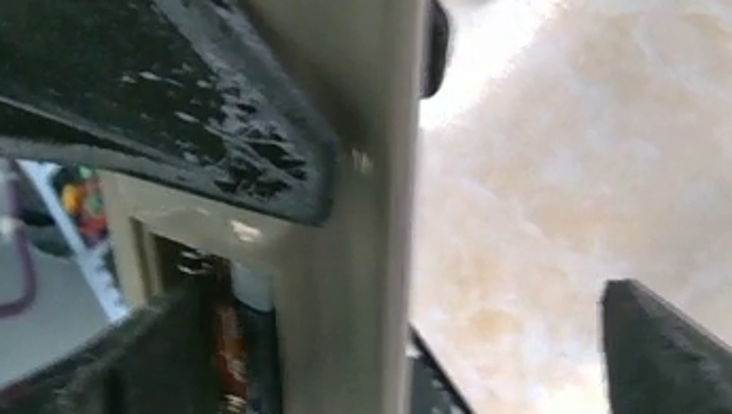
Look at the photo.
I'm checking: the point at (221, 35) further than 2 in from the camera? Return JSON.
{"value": true}
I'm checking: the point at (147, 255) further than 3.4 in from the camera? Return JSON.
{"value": true}
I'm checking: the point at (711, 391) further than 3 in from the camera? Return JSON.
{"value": true}
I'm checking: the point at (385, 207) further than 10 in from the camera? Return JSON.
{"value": false}
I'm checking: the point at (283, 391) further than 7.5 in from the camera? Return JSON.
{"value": false}
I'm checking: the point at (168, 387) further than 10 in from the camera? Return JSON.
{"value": false}
